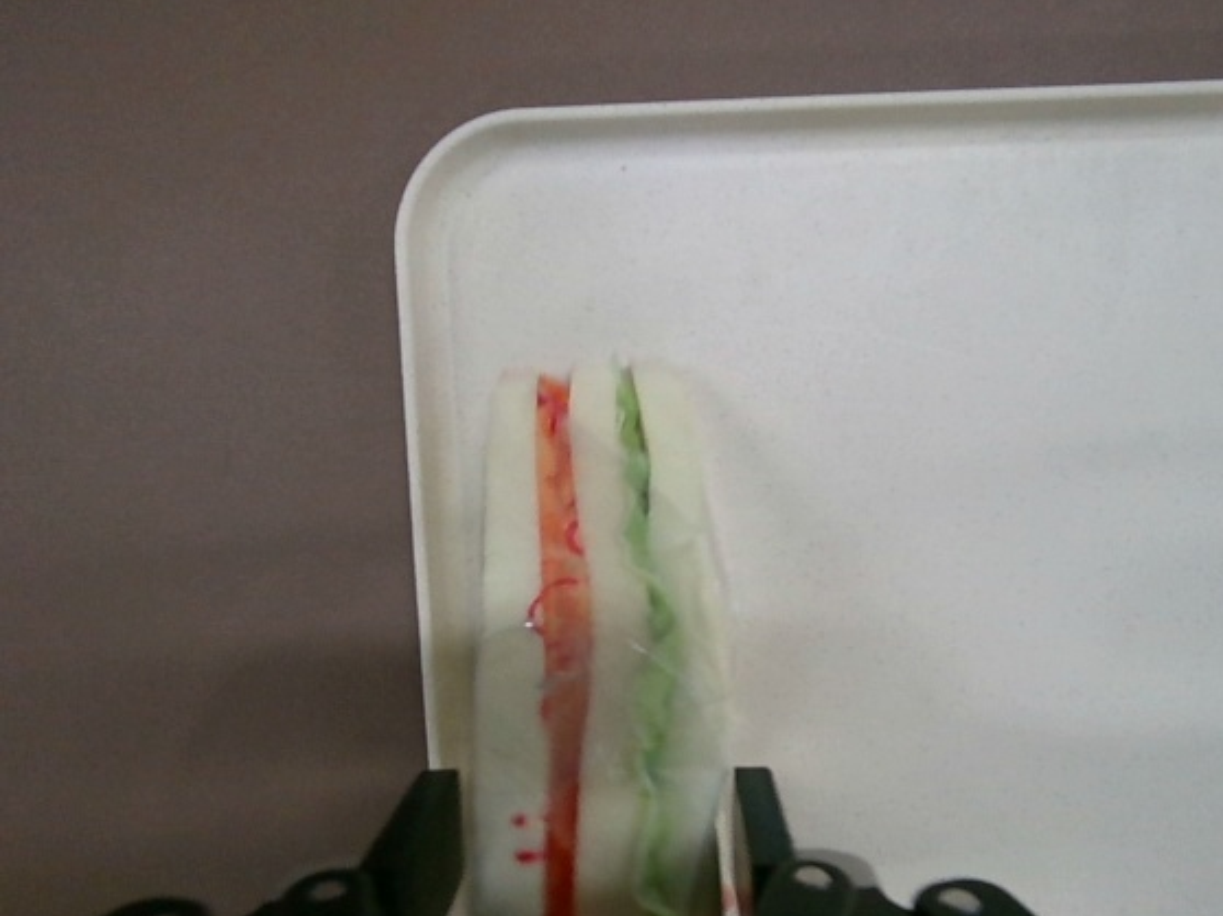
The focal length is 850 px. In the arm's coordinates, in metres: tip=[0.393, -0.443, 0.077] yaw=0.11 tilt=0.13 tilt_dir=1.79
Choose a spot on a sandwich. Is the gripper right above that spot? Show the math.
Sandwich: at (597, 706)
Spot straight below the gripper: (644, 789)
Gap right in the picture ≈ -0.009 m
Gap up in the picture ≈ 0.015 m
Picture right, in the arm's axes = (cos(yaw), sin(yaw)) = (cos(0.11), sin(0.11)) = (0.994, 0.110)
Picture up, in the arm's axes = (-sin(yaw), cos(yaw)) = (-0.110, 0.994)
Move = gap right × picture right + gap up × picture up = -0.009 × (0.994, 0.110) + 0.015 × (-0.110, 0.994) = (-0.011, 0.014) m
New position = tip + move = (0.393, -0.443) + (-0.011, 0.014) = (0.382, -0.429) m
Length of the move = √((-0.011)² + 0.014²) = 0.018 m
Lined up (within 0.02 m)? 0.018 < 0.02, so yes
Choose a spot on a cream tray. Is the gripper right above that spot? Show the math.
Cream tray: at (1053, 419)
Spot straight below the gripper: (644, 789)
Gap right in the picture ≈ 0.106 m
Gap up in the picture ≈ 0.075 m
Picture right, in the arm's axes = (cos(yaw), sin(yaw)) = (cos(0.11), sin(0.11)) = (0.994, 0.110)
Picture up, in the arm's axes = (-sin(yaw), cos(yaw)) = (-0.110, 0.994)
Move = gap right × picture right + gap up × picture up = 0.106 × (0.994, 0.110) + 0.075 × (-0.110, 0.994) = (0.097, 0.086) m
New position = tip + move = (0.393, -0.443) + (0.097, 0.086) = (0.490, -0.357) m
Length of the move = √(0.097² + 0.086²) = 0.130 m
Lined up (within 0.02 m)? 0.130 ≥ 0.02, so no
